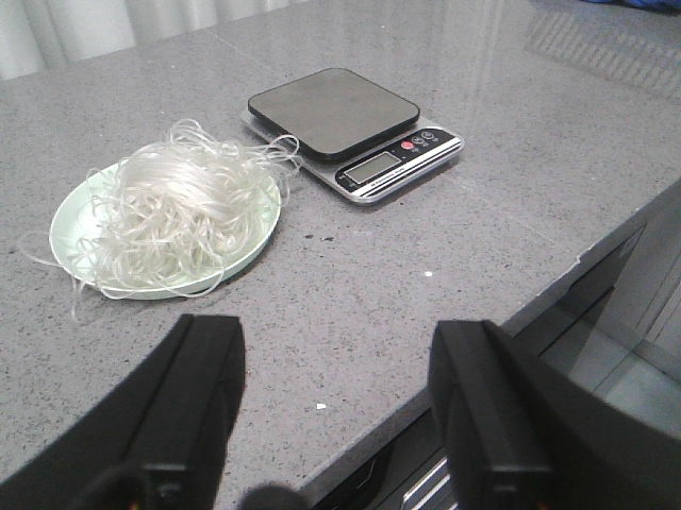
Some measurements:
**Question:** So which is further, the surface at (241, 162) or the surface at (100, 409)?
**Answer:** Of the two, the surface at (241, 162) and the surface at (100, 409), the farther is the surface at (241, 162).

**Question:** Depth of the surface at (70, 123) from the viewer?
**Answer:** The distance between the lens and the surface at (70, 123) is 58.2 centimeters.

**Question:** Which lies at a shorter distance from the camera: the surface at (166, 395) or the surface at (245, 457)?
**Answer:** Comparing the surface at (166, 395) and the surface at (245, 457), the smaller distance from the camera belongs to the surface at (166, 395).

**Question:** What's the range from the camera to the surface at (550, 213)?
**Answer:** The surface at (550, 213) is at a depth of 46.4 centimeters.

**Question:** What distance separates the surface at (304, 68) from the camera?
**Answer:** Relative to the camera, the surface at (304, 68) sits at a depth of 68.9 centimeters.

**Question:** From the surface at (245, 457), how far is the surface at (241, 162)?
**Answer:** The segment joining the surface at (245, 457) and the surface at (241, 162) has a length of 22.3 centimeters.

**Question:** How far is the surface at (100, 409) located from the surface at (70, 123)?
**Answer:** The direct distance between the surface at (100, 409) and the surface at (70, 123) works out to 58.6 centimeters.

